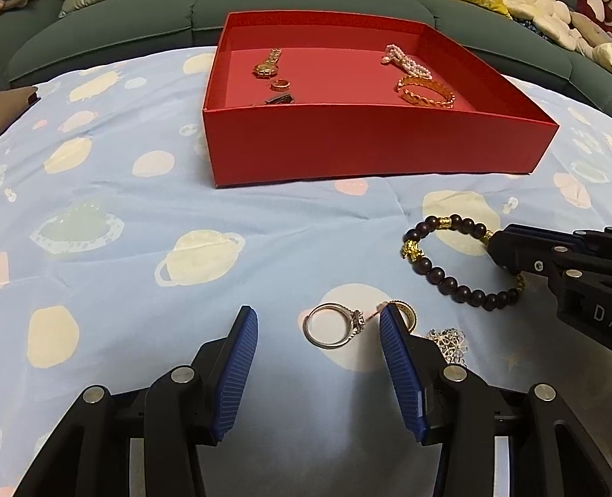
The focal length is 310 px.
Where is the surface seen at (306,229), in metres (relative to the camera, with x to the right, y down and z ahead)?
(0.000, -0.009, 0.157)

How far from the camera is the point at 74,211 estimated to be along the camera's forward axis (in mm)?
154

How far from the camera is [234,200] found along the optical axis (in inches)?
6.54

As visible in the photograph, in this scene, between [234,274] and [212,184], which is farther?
[212,184]

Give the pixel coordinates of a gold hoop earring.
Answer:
[406, 313]

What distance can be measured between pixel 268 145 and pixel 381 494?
16.3cm

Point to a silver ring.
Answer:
(331, 325)

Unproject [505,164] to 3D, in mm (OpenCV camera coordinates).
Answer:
(145, -60, 190)

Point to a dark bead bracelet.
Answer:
(456, 289)

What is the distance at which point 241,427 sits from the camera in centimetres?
10.1

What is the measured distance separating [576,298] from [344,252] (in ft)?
0.347

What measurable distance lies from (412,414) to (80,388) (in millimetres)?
128

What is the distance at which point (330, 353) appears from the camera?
0.121 meters

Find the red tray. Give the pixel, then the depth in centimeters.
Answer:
(370,139), 15.8 centimeters

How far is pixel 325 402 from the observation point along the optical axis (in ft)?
0.358

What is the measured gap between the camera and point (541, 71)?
2.538ft

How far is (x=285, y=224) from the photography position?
0.158 metres

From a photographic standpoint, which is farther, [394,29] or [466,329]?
[394,29]

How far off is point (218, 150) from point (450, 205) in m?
0.135

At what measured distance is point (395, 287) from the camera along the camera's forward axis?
5.53 inches

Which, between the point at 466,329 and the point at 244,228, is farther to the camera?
the point at 244,228
